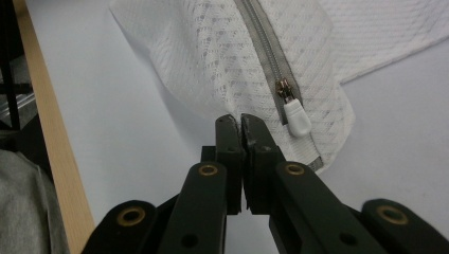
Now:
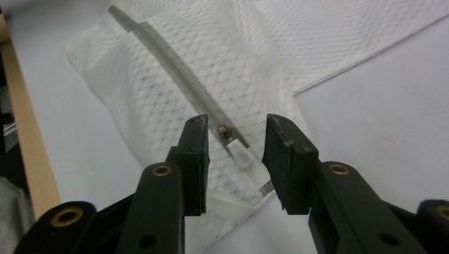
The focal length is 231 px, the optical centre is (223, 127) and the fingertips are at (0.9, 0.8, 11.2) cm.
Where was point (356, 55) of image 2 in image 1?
[413, 42]
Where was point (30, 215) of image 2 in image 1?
[49, 191]
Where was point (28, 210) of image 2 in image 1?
[46, 186]
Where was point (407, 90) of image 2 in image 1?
out of view
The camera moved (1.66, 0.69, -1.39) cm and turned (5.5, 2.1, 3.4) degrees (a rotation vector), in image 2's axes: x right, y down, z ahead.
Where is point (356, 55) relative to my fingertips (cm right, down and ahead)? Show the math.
Same point in image 1: (413, 42)
Lens distortion: small
With the camera's turn undone = (413, 42) rotated by (-5.5, -2.1, -3.4) degrees = (389, 58)
Parallax in x = 389 - 356 = 33 px
Pixels from centre = 389 - 223 = 166 px
Depth = (focal length × move right - pixels from centre × move ahead) / parallax = (231 × 1.66 - 166 × (-1.39)) / 33 = (383.46 - (-230.74)) / 33 = 614.2 / 33 = 18.6 cm
Right of the camera = (x - centre x) × depth / focal length = (356 - 223) × 18.6 / 231 = 10.7 cm
Down from the camera = (y - centre y) × depth / focal length = (55 - 127) × 18.6 / 231 = -5.8 cm
Offset = (right, down, depth) - fingertips = (10.7, -5.8, 18.6) - (0.9, 0.8, 11.2) = (9.8, -6.6, 7.4) cm
Would closing now pinch that exact spot? no
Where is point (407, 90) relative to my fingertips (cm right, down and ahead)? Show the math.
Same point in image 1: out of view, so can't triangulate
Estimated depth ≈ 16.4 cm
Right of the camera ≈ 13.2 cm
Down from the camera ≈ -2.7 cm
Offset = (right, down, depth) - fingertips = (13.2, -2.7, 16.4) - (0.9, 0.8, 11.2) = (12.3, -3.5, 5.2) cm
Would closing now pinch that exact spot? no
